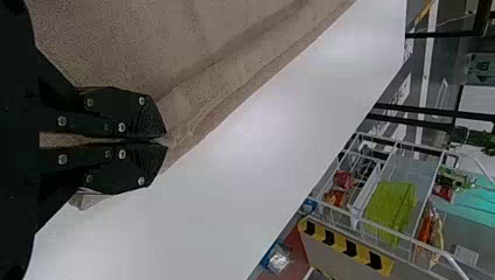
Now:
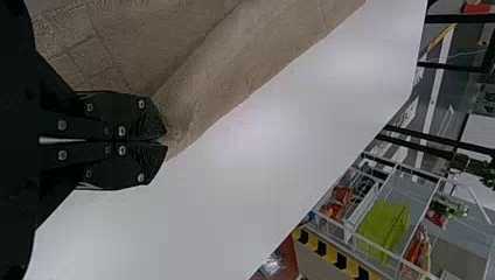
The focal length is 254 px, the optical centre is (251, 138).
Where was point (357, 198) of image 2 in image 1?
[360, 182]
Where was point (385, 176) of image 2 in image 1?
[386, 156]
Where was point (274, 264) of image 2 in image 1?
[283, 259]
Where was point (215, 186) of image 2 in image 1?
[172, 183]
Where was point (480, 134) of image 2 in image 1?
[477, 103]
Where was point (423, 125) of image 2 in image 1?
[418, 101]
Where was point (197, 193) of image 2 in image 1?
[148, 194]
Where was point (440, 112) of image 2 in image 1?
[434, 87]
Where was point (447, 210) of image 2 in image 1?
[454, 183]
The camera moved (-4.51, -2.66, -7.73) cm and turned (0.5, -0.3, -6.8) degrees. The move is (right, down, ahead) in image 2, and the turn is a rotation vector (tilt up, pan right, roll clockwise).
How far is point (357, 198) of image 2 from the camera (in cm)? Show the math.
In image 1: (360, 182)
Lens distortion: small
With the camera's turn undone = (360, 182) rotated by (-0.5, 0.3, 6.8) degrees = (356, 197)
Disparity in x = 356 - 357 = -1 px, too small to triangulate
Depth ≈ 232.8 cm
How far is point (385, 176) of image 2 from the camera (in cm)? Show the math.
In image 1: (386, 156)
Lens distortion: small
With the camera's turn undone = (386, 156) rotated by (-0.5, 0.3, 6.8) degrees = (385, 174)
Disparity in y = 174 - 176 = -2 px, too small to triangulate
Depth ≈ 259.8 cm
